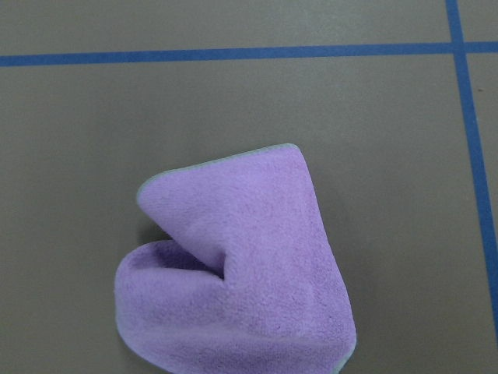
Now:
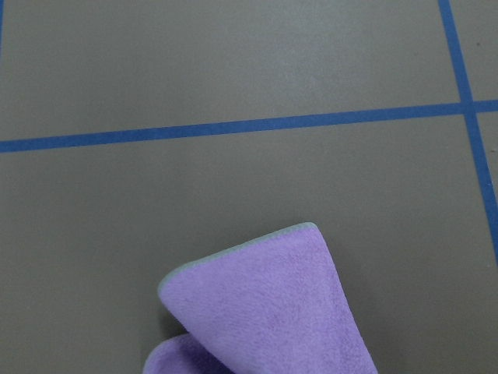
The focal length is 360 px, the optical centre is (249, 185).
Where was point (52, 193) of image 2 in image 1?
[43, 107]
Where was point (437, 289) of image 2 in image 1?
[414, 218]
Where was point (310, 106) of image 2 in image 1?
[302, 38]
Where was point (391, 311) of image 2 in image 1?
[367, 236]
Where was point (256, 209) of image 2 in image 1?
[241, 132]
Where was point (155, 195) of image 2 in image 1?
[143, 114]
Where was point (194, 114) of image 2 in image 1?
[187, 39]
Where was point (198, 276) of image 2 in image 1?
[176, 179]
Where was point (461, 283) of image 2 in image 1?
[438, 213]
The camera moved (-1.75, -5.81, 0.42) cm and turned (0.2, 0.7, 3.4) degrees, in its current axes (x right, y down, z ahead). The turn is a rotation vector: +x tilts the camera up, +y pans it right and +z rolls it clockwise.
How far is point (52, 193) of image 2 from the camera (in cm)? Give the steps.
Same point in image 1: (43, 107)
Lens distortion: small
With the camera's turn undone = (43, 107) rotated by (-0.2, -0.7, -3.4) degrees = (33, 120)
Shift in y = 120 - 193 = -73 px
Pixels from centre = 120 - 185 = -65 px
Depth = (focal length × move down - pixels from centre × move ahead) / shift = (360 × (-5.81) - (-65) × 0.42) / (-73) = (-2091.6 - (-27.3)) / (-73) = -2064.3 / (-73) = 28.3 cm
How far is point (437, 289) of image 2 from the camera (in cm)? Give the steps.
Same point in image 1: (414, 218)
Lens distortion: small
With the camera's turn undone = (414, 218) rotated by (-0.2, -0.7, -3.4) degrees = (410, 209)
Shift in y = 209 - 289 = -80 px
Pixels from centre = 209 - 185 = 24 px
Depth = (focal length × move down - pixels from centre × move ahead) / shift = (360 × (-5.81) - 24 × 0.42) / (-80) = (-2091.6 - 10.08) / (-80) = -2101.68 / (-80) = 26.3 cm
